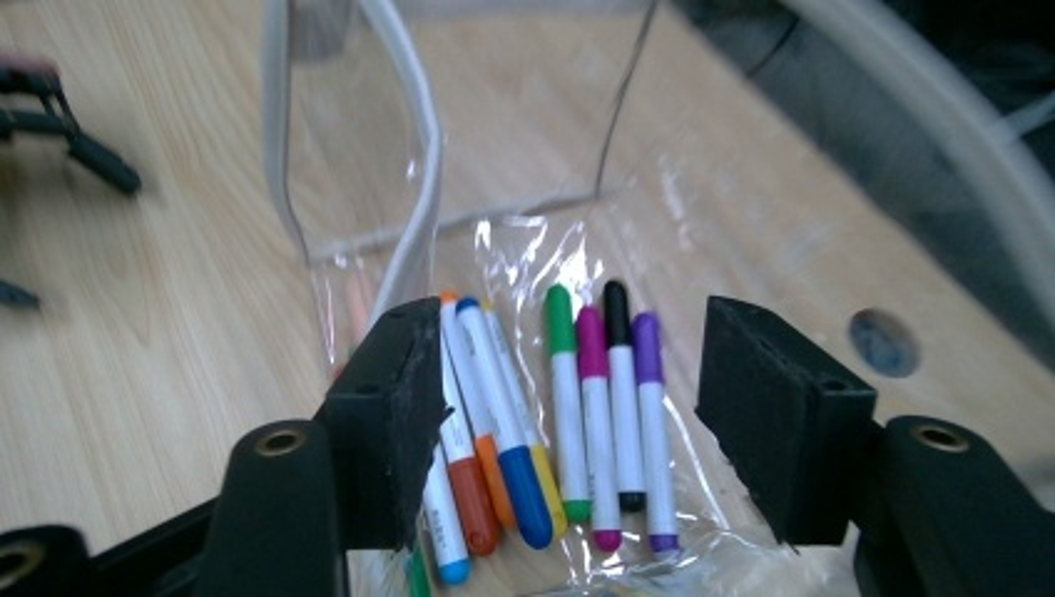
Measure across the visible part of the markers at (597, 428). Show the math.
Real size ≈ 13.2 cm
Endpoints: (588, 306), (607, 549)
Apparent size = √((607 - 588)² + (549 - 306)²) = 244 px
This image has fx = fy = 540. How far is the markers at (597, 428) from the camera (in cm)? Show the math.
Distance from the camera = focal length × real size / apparent size = 540 × 13.2 / 244 = 29.2 cm
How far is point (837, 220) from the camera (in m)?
0.397
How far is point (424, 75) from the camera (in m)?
0.140
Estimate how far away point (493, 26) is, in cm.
44.5
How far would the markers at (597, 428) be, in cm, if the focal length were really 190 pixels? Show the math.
Distance from the camera = focal length × real size / apparent size = 190 × 13.2 / 244 = 10.3 cm
